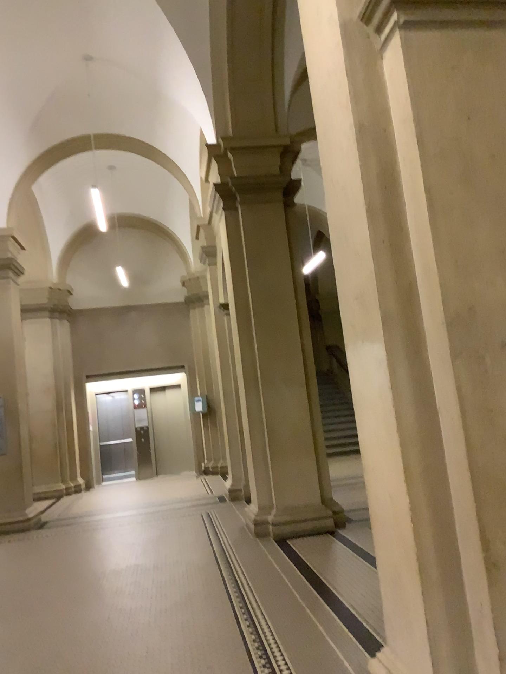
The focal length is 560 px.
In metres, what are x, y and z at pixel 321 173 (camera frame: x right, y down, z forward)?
(0.35, -0.79, 2.85)

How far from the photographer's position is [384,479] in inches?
100

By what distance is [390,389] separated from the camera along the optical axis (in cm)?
244

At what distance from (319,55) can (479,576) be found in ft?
7.94

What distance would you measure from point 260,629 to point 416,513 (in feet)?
6.54

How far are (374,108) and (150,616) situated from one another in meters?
3.75

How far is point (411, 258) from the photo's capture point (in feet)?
7.96

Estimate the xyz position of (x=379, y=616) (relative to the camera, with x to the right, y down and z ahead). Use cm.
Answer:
(77, 172, 337)

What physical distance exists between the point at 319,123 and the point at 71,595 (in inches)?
163

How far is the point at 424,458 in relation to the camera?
2307 millimetres

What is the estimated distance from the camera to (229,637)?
372 cm

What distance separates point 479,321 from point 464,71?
111cm

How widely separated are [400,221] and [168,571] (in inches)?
153

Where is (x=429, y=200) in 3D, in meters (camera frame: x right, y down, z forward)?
(0.73, -0.53, 2.31)

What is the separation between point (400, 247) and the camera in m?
2.44

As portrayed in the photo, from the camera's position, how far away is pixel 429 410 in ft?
7.59

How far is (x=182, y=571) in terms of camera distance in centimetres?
493

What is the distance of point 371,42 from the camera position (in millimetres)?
2520
